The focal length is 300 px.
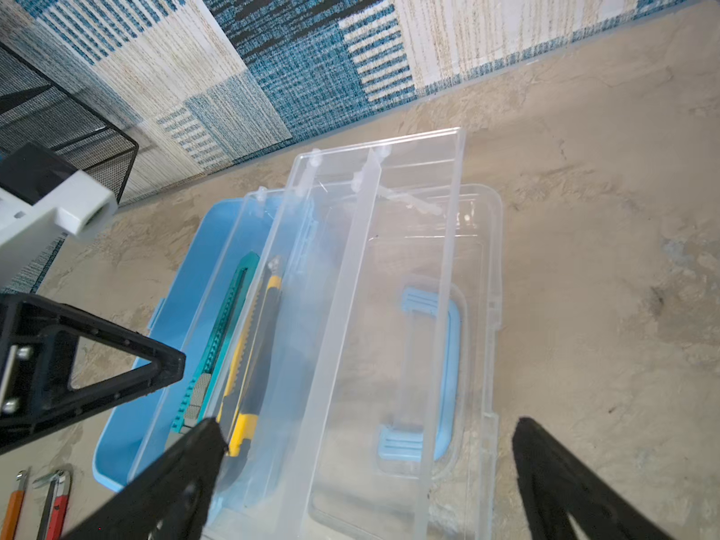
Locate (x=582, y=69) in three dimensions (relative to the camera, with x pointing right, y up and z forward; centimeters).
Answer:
(24.1, 20.3, 32.3)

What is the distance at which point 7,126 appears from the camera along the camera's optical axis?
519 mm

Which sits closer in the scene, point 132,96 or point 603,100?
point 603,100

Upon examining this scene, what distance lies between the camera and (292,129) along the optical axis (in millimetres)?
499

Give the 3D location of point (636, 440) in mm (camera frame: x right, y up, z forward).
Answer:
(174, -101, 188)

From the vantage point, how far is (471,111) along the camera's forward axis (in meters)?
0.360

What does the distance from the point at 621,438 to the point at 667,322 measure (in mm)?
82

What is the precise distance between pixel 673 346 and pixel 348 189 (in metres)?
0.245

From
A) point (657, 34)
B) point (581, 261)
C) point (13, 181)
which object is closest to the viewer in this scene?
point (13, 181)

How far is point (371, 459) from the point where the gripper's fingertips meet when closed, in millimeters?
176

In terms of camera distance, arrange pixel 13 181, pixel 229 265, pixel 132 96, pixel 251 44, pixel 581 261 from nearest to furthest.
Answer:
pixel 13 181 → pixel 581 261 → pixel 229 265 → pixel 251 44 → pixel 132 96

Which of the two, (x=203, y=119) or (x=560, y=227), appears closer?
(x=560, y=227)

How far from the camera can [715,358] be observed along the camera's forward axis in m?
0.189

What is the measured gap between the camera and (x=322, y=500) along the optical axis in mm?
247

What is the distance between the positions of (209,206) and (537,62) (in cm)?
50.0

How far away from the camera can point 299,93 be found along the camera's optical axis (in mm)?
448

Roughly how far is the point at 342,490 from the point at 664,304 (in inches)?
10.69

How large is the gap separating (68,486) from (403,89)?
0.633 metres

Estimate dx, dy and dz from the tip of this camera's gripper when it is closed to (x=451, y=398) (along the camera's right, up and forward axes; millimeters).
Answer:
(70, -45, 143)

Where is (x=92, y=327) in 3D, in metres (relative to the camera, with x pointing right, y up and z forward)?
(-0.136, -0.028, 0.159)

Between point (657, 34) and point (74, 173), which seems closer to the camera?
point (74, 173)

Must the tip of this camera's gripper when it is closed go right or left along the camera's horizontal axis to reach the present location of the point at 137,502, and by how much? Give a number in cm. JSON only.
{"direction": "left", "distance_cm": 4.8}

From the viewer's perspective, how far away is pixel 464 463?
219mm

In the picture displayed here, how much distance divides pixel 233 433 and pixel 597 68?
1.520 feet

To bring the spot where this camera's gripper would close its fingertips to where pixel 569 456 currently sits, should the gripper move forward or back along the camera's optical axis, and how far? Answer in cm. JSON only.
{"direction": "back", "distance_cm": 1.9}

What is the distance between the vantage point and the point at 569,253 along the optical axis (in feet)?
0.820

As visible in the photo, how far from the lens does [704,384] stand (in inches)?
7.33
